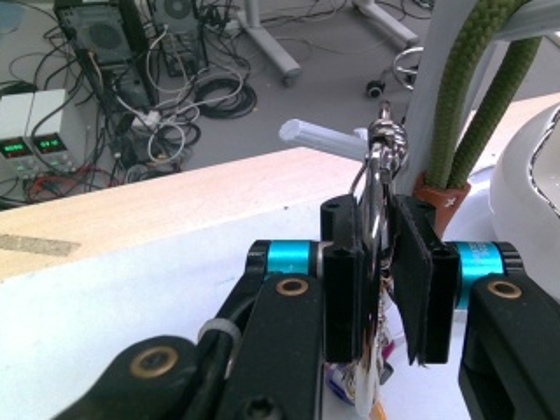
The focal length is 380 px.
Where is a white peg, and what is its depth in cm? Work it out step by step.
Pixel: (317, 139)
Edges: (278, 133), (367, 145)
Size in the image = √((367 - 278)² + (145 - 133)²) = 90 px
True size ≈ 2.6 cm
Distance = focal length × true size / size in the image = 380 × 2.6 / 90 = 11.0 cm
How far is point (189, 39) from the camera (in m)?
1.36
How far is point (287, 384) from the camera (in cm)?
4.9
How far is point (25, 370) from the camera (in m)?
0.21
